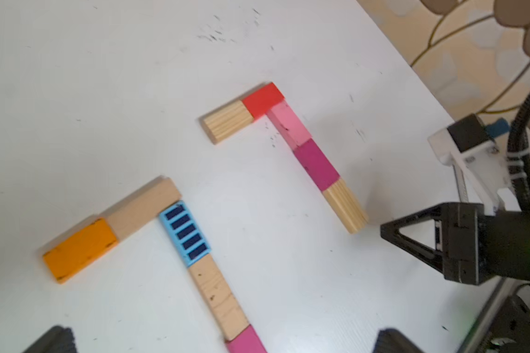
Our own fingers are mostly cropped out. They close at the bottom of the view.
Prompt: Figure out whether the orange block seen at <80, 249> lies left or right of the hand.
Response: Left

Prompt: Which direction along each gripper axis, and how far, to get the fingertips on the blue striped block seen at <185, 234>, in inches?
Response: Left: 1.6in, down: 4.3in, forward: 7.3in

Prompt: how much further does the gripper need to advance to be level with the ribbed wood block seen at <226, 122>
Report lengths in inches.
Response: 11.6in

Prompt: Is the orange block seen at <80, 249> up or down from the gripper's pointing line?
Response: Down

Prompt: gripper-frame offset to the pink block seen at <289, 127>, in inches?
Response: Right: 3.2in, down: 2.0in, forward: 12.6in

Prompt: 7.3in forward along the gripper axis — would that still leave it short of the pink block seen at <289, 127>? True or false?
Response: True

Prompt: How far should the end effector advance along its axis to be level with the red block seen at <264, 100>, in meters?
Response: 0.336m

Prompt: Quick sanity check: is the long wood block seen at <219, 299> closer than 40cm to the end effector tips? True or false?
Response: True

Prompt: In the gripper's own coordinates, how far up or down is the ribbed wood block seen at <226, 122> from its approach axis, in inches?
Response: Down: 1.4in

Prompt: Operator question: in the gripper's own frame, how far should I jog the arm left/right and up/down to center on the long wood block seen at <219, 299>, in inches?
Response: Left: 0.3in, down: 6.0in

